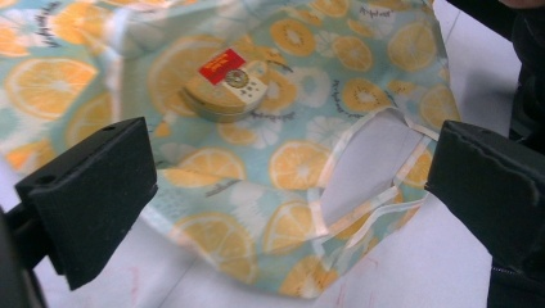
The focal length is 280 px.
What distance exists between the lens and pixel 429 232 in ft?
0.743

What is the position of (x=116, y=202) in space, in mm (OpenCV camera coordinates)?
(-40, 12, 70)

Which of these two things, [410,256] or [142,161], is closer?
[142,161]

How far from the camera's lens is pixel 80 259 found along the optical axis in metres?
0.060

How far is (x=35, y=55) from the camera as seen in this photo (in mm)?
193

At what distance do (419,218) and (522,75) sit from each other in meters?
0.284

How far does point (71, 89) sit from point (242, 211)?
146 millimetres

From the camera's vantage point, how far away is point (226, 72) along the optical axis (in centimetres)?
20.8

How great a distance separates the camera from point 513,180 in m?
0.061

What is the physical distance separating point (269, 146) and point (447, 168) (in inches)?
5.83

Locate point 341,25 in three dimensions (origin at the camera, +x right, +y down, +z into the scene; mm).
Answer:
(75, -142, 305)

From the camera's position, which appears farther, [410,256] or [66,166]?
[410,256]

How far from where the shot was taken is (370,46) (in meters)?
0.300

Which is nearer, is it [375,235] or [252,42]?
[375,235]

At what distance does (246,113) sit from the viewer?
0.213 meters

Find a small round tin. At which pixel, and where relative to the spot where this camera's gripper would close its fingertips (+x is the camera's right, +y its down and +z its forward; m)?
[225, 80], offset (-0.039, -0.050, 0.097)

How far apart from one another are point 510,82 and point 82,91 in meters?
0.461

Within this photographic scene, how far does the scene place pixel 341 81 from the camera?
26.8cm
